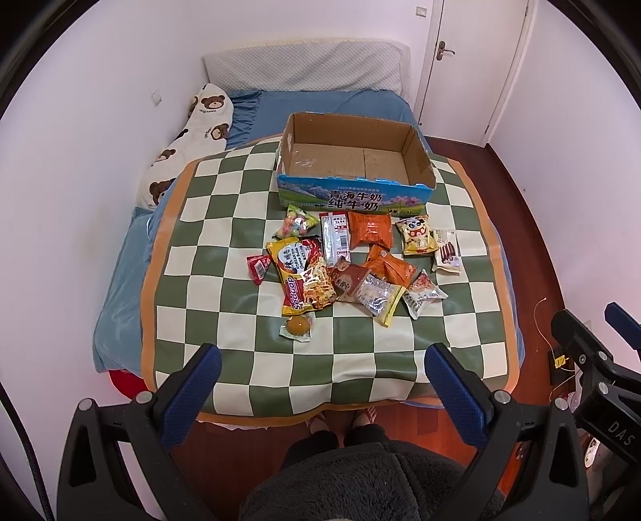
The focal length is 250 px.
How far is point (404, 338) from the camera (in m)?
0.430
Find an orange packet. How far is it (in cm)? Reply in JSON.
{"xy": [390, 268], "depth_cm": 47.8}
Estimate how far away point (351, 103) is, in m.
1.368
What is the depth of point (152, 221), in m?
0.543
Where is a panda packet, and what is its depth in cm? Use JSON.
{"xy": [419, 241], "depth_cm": 49.9}
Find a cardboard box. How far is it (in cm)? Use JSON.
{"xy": [335, 161], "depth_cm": 59.6}
